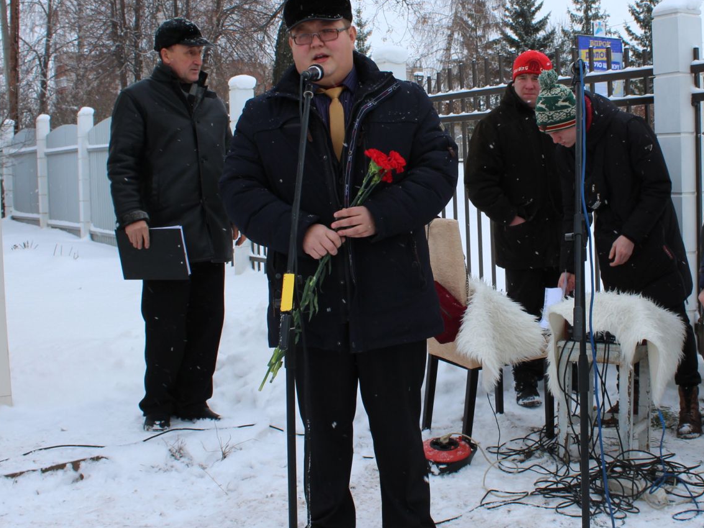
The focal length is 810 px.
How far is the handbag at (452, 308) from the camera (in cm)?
401.6
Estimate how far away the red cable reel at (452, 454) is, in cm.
373.8
